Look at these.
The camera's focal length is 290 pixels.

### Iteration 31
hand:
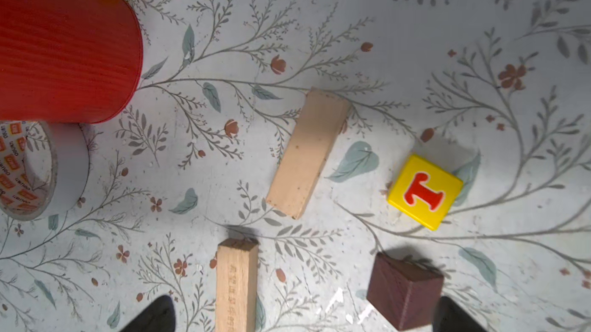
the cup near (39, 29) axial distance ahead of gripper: 112 millimeters.
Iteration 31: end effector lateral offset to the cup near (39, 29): Left by 146 millimeters.

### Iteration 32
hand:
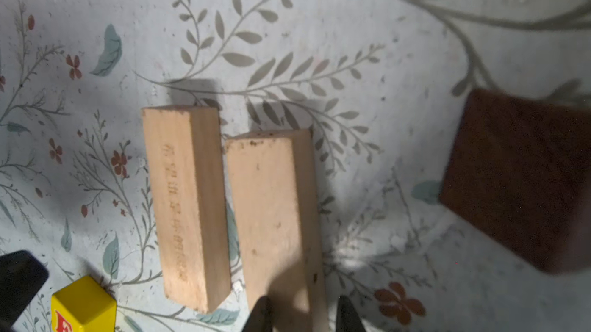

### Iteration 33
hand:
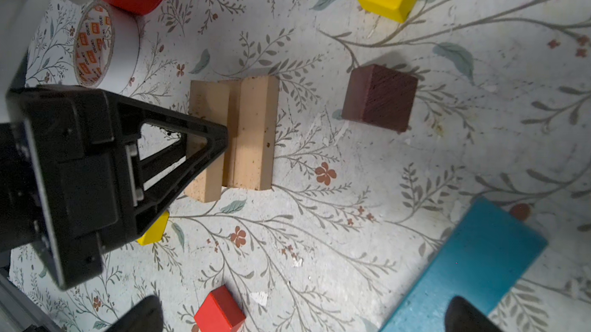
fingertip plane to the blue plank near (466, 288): 28 millimeters.
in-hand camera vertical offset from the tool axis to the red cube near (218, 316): Down by 108 millimeters.
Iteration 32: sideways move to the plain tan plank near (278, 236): Left by 7 millimeters.
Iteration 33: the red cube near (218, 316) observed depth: 208 millimeters.
